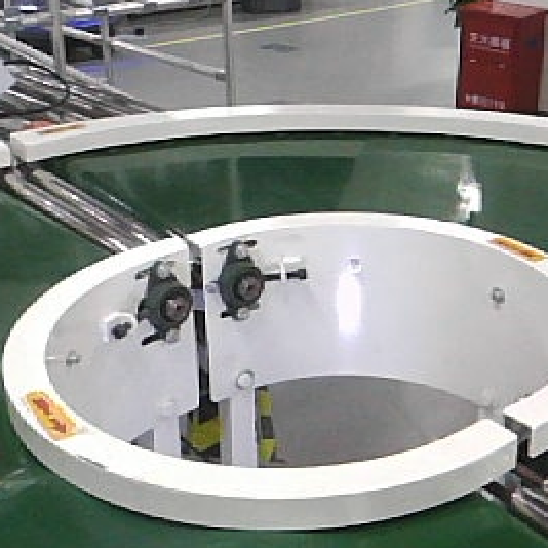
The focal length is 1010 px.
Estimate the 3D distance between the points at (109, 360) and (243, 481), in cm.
42.4
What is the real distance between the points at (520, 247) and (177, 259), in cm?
41.9
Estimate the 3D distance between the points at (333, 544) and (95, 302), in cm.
47.5
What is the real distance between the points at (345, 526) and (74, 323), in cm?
44.8
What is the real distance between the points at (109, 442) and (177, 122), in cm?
99.8
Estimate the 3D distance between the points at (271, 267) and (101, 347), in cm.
26.1
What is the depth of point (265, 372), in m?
1.381
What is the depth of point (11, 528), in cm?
81.8
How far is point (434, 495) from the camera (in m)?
0.821
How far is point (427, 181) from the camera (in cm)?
159.0
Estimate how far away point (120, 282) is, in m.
1.171
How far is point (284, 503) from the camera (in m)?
0.797
